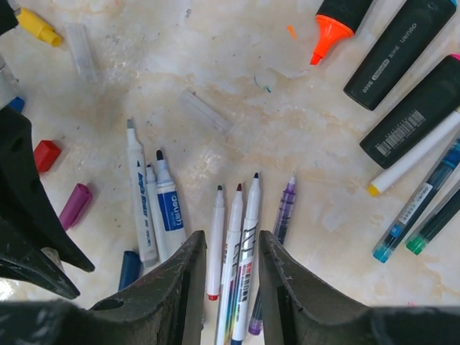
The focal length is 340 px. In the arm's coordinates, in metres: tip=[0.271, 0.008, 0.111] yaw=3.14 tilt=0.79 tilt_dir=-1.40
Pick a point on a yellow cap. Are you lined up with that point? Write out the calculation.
Yellow cap: at (30, 21)
Going straight down, the gripper lands at: (258, 207)
Error right in the image ≈ -0.170 m
Error up in the image ≈ 0.137 m
Image right, in the arm's axes = (cos(yaw), sin(yaw)) = (cos(3.14), sin(3.14)) = (-1.000, 0.002)
Image up, in the arm's axes = (-sin(yaw), cos(yaw)) = (-0.002, -1.000)
Move = error right * image right + error up * image up = -0.170 * (-1.000, 0.002) + 0.137 * (-0.002, -1.000) = (0.170, -0.137) m
Goal = tip + move = (0.271, 0.008) + (0.170, -0.137) = (0.441, -0.129) m
Distance to move = sqrt(0.170^2 + (-0.137)^2) = 0.218 m
Lined up (within 0.02 m)? 0.218 >= 0.02, so no
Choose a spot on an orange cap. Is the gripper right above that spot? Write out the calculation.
Orange cap: at (335, 31)
Going straight down, the gripper lands at: (258, 207)
Error right in the image ≈ 0.050 m
Error up in the image ≈ 0.114 m
Image right, in the arm's axes = (cos(yaw), sin(yaw)) = (cos(3.14), sin(3.14)) = (-1.000, 0.002)
Image up, in the arm's axes = (-sin(yaw), cos(yaw)) = (-0.002, -1.000)
Move = error right * image right + error up * image up = 0.050 * (-1.000, 0.002) + 0.114 * (-0.002, -1.000) = (-0.050, -0.114) m
Goal = tip + move = (0.271, 0.008) + (-0.050, -0.114) = (0.221, -0.106) m
Distance to move = sqrt((-0.050)^2 + (-0.114)^2) = 0.124 m
Lined up (within 0.02 m)? 0.124 >= 0.02, so no
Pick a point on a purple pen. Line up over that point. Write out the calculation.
Purple pen: at (286, 203)
Going straight down, the gripper lands at: (258, 207)
Error right in the image ≈ 0.021 m
Error up in the image ≈ 0.004 m
Image right, in the arm's axes = (cos(yaw), sin(yaw)) = (cos(3.14), sin(3.14)) = (-1.000, 0.002)
Image up, in the arm's axes = (-sin(yaw), cos(yaw)) = (-0.002, -1.000)
Move = error right * image right + error up * image up = 0.021 * (-1.000, 0.002) + 0.004 * (-0.002, -1.000) = (-0.021, -0.004) m
Goal = tip + move = (0.271, 0.008) + (-0.021, -0.004) = (0.250, 0.004) m
Distance to move = sqrt((-0.021)^2 + (-0.004)^2) = 0.021 m
Already lined up (within 0.02 m)? 0.021 >= 0.02, so no
